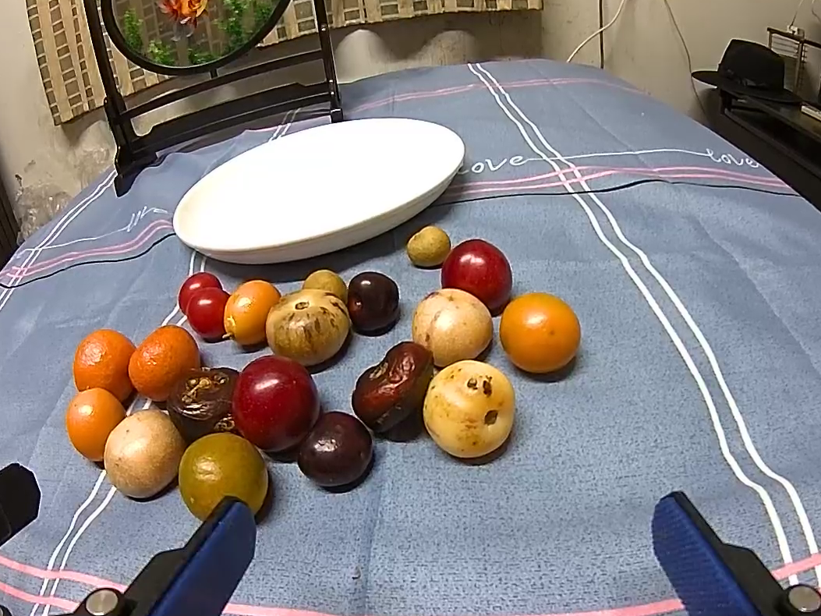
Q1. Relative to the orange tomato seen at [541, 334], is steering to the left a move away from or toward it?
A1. away from

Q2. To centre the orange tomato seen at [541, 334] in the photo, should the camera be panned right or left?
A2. right

